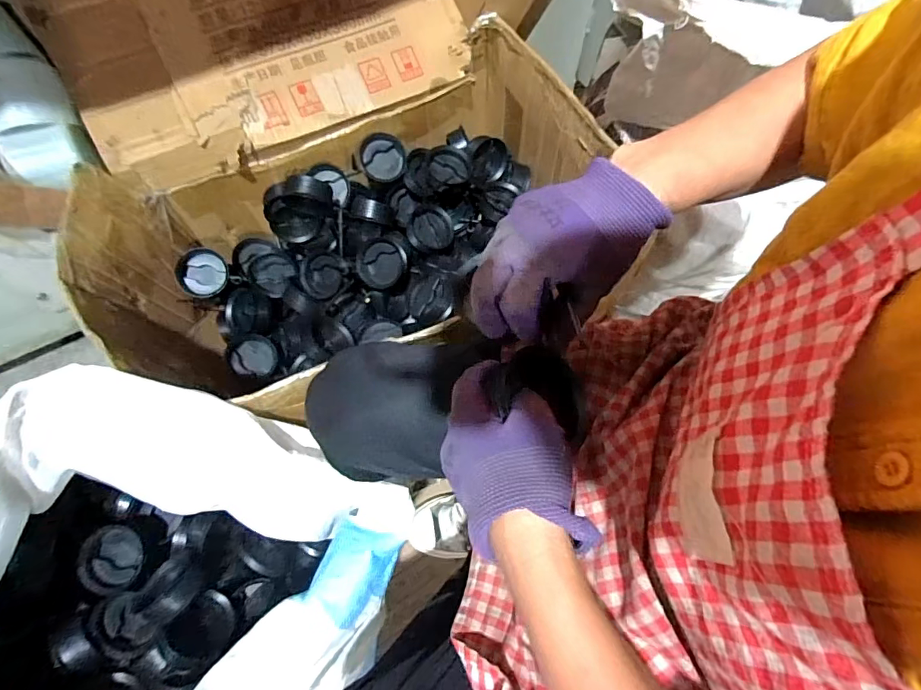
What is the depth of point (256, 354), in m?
0.720
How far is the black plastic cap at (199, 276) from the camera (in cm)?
73.0
